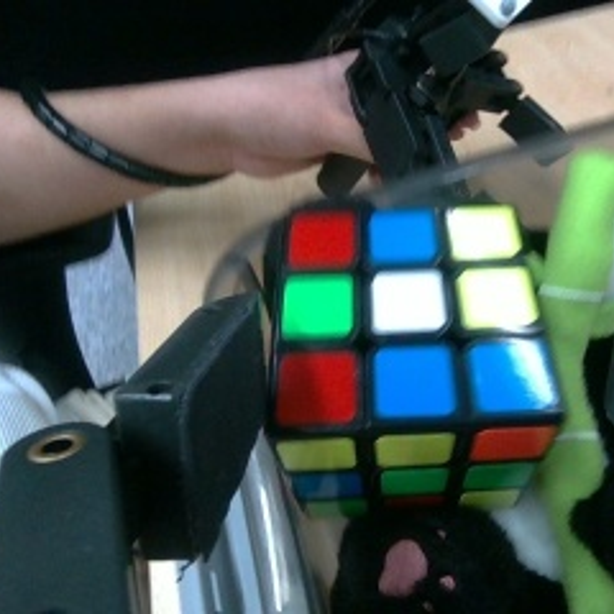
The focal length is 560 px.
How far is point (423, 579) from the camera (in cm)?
12.5
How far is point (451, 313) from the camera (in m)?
0.135
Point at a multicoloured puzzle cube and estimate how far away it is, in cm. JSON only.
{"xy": [415, 415], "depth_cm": 11.9}
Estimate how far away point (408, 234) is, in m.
0.151
